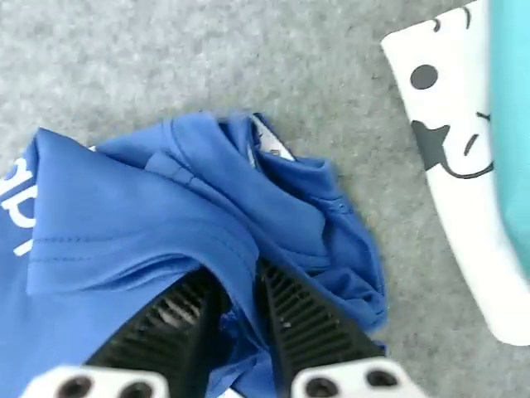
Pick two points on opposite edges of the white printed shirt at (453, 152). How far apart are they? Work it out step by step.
Actual span ≈ 12.4 cm
Edges: (434, 18), (474, 299)
Span in pixels = √((474 - 434)² + (299 - 18)²) = 284 px
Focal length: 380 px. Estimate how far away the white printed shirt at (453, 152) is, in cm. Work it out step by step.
Distance = focal length × actual span / span in pixels = 380 × 12.4 / 284 = 16.6 cm
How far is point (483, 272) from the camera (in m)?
0.16
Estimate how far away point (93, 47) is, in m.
0.16
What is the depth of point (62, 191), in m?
0.12
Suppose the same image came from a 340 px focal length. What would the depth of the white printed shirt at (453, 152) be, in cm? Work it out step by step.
Distance = focal length × actual span / span in pixels = 340 × 12.4 / 284 = 14.8 cm
